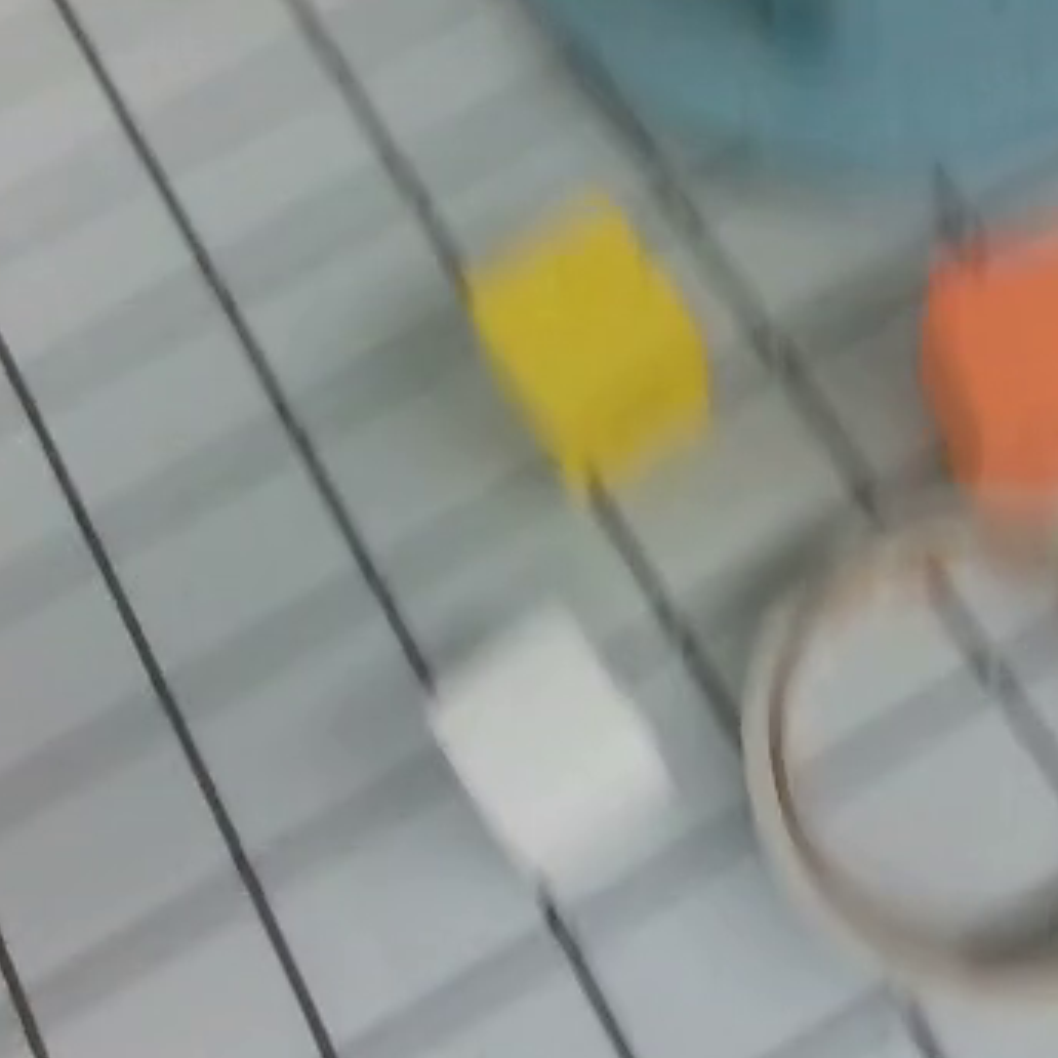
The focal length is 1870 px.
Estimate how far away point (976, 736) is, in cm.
36.1
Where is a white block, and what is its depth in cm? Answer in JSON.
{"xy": [555, 751], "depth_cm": 34.2}
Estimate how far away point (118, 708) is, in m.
0.38
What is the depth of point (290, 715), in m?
0.38
